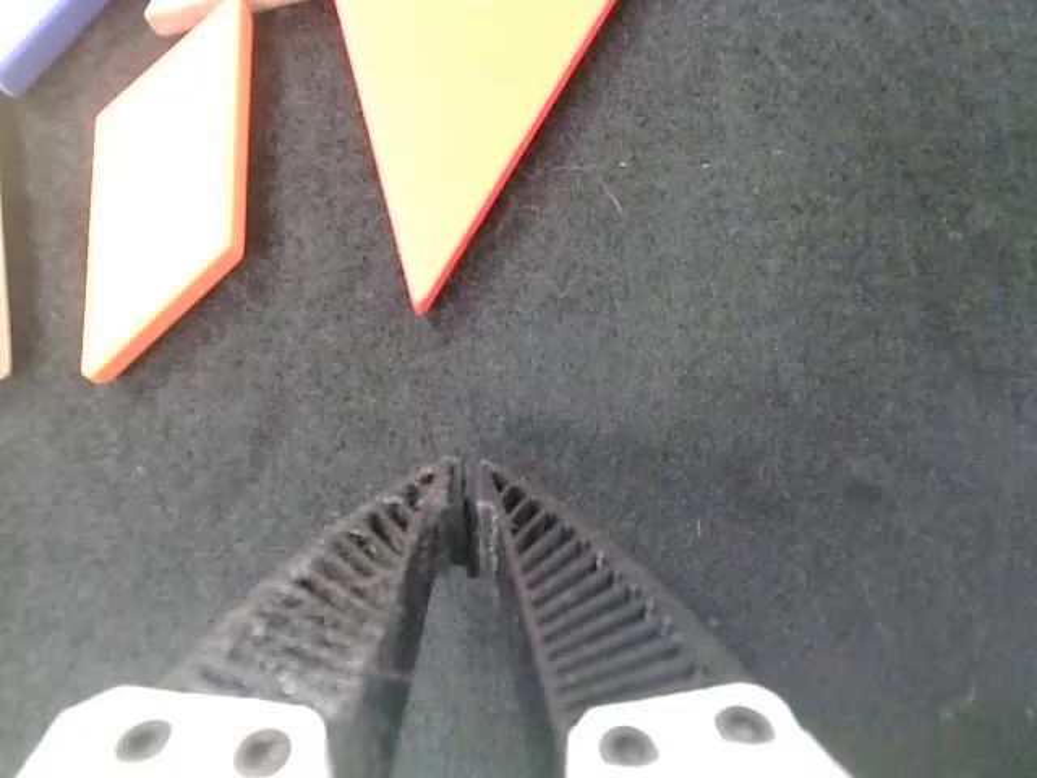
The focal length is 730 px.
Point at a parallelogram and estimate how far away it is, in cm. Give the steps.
Position in the image: (170, 177)
Opposite edges: (90, 187), (247, 196)
Size in pixels = √((247 - 90)² + (196 - 187)²) = 157 px
True size ≈ 2.7 cm
Distance from the camera = focal length · true size / size in pixels = 730 · 2.7 / 157 = 12.6 cm
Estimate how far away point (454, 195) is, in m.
0.129
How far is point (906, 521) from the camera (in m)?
0.132
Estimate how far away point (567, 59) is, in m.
0.133
